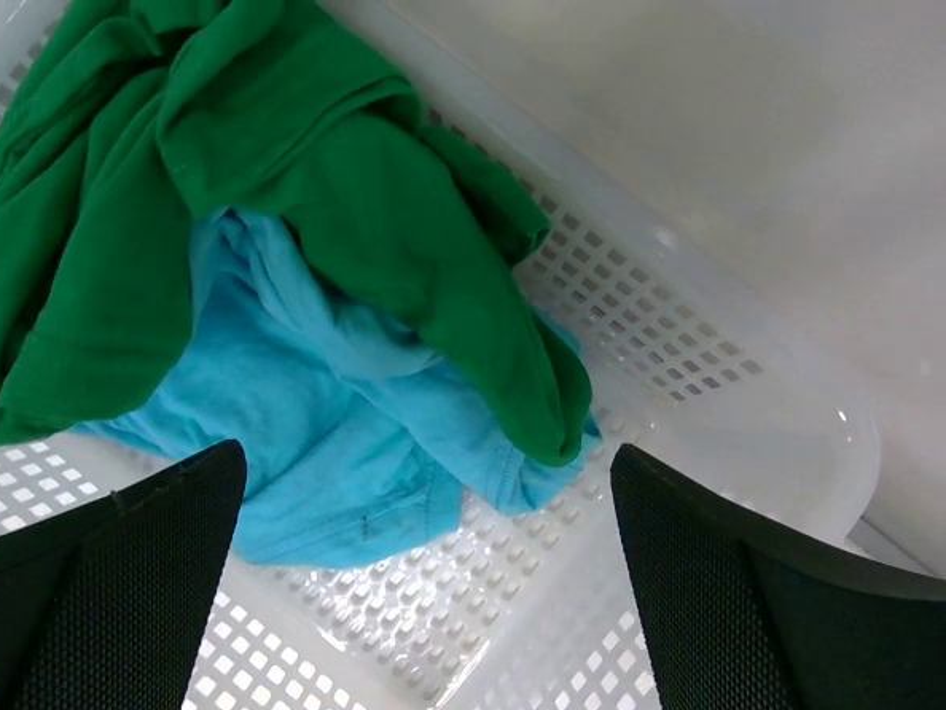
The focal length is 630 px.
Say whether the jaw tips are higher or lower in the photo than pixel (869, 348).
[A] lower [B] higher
A
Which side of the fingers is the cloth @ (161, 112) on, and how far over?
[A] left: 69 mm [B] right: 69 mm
A
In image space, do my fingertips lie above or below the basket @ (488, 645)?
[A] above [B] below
A
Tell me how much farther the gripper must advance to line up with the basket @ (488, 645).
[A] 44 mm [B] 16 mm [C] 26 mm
B
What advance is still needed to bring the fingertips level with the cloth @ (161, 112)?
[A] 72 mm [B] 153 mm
A
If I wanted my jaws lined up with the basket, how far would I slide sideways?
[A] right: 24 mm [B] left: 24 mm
A
